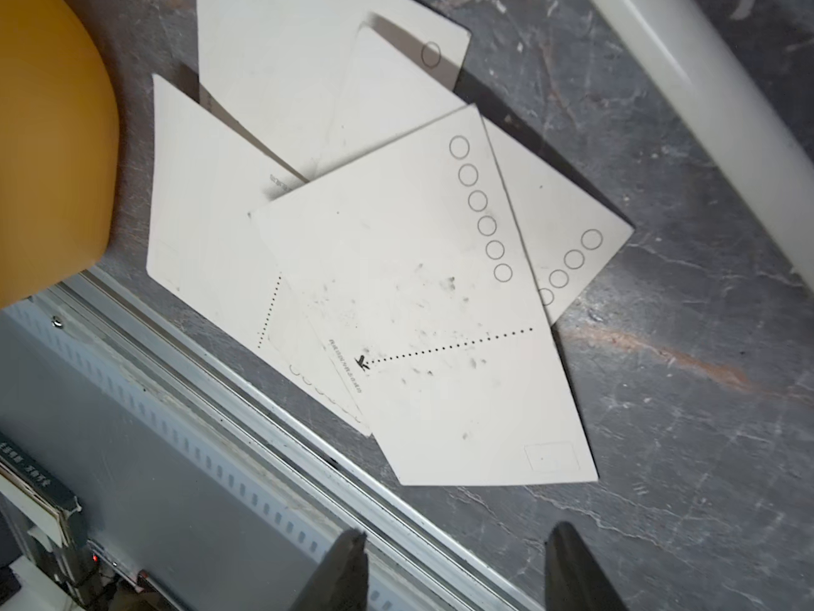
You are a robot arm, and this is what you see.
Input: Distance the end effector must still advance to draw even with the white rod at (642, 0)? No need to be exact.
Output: 4 centimeters.
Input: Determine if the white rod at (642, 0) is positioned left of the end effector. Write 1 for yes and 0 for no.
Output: 0
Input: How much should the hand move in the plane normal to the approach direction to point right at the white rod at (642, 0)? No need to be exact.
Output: 4 centimeters right and 10 centimeters up.
